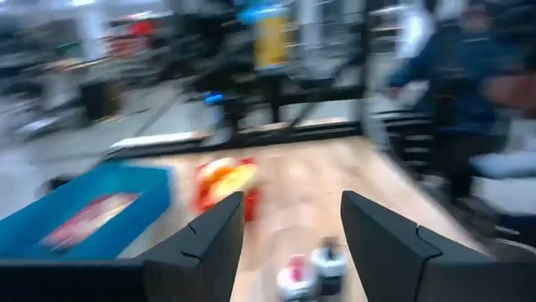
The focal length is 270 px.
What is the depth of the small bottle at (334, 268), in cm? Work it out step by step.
Actual span ~ 3.1 cm
Edges: (315, 271), (346, 267)
Span in the image = sqrt((346 - 315)**2 + (271 - 267)**2) = 31 px
Depth = focal length * actual span / span in the image = 270 * 3.1 / 31 = 27.0 cm
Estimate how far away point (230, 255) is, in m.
0.082
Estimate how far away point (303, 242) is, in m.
0.425
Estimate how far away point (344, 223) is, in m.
0.103
